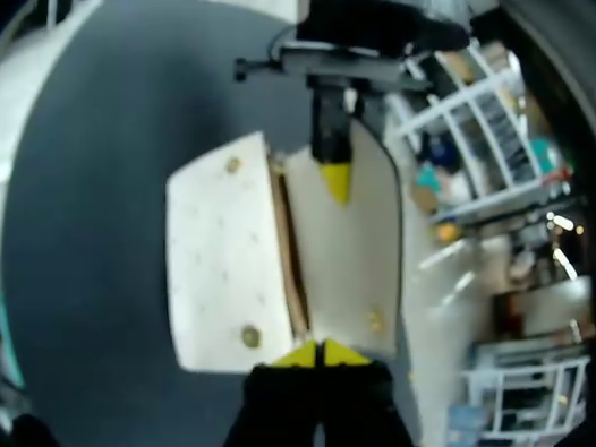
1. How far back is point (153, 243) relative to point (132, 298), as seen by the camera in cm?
about 3.6 centimetres
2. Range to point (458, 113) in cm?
about 225.3 centimetres
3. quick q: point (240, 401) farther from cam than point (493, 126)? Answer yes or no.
no
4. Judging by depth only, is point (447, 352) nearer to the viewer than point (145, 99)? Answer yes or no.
no
